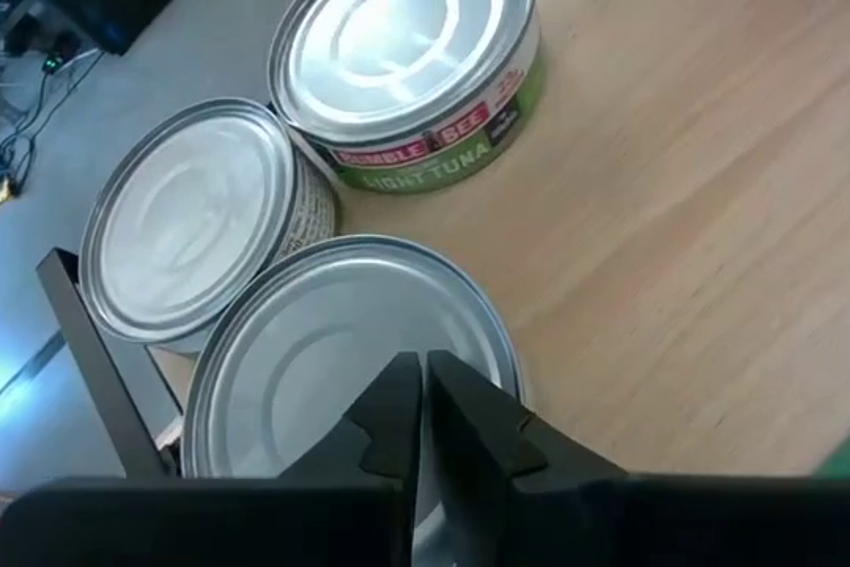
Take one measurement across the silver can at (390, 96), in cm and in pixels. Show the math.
Physical size ≈ 8.3 cm
Opposite edges: (273, 96), (539, 96)
Size in pixels = 539 − 273 = 266 px
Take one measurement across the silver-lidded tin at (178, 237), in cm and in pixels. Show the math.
Physical size ≈ 8.2 cm
Opposite edges: (91, 313), (291, 142)
Size in pixels = √((291 − 91)² + (313 − 142)²) = 263 px
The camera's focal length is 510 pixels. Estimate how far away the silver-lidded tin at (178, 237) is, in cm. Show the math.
Depth = focal length × physical size ÷ size in pixels = 510 × 8.2 ÷ 263 = 15.9 cm
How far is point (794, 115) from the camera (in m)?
0.130
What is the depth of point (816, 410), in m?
0.106
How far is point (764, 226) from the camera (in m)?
0.124
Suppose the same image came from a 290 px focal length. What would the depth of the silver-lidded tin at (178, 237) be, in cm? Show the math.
Depth = focal length × physical size ÷ size in pixels = 290 × 8.2 ÷ 263 = 9.0 cm
